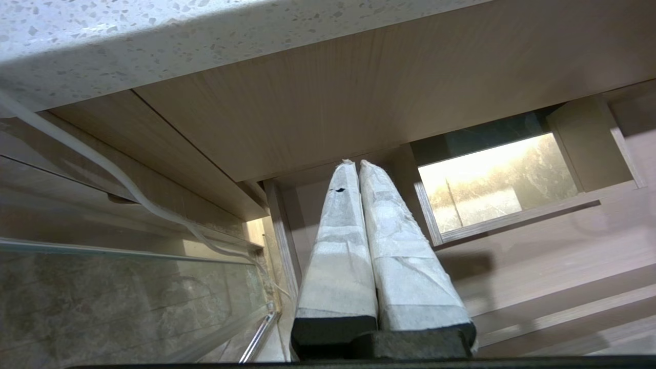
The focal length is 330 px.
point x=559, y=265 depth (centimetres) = 66.2
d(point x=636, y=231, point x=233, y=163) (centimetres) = 83.1
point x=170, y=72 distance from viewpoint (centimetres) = 17.2
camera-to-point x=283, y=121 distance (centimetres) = 31.1
